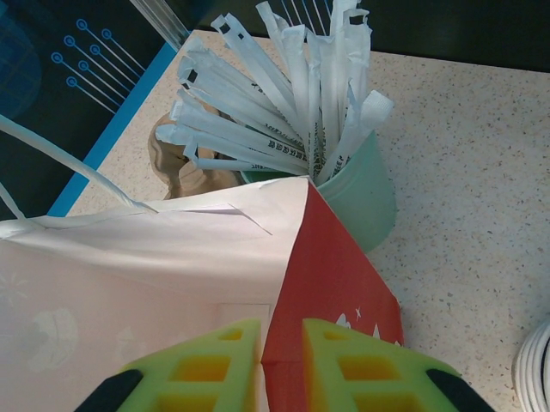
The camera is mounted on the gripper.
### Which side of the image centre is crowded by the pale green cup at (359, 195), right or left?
Right.

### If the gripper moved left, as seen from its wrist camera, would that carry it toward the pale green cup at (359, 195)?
No.

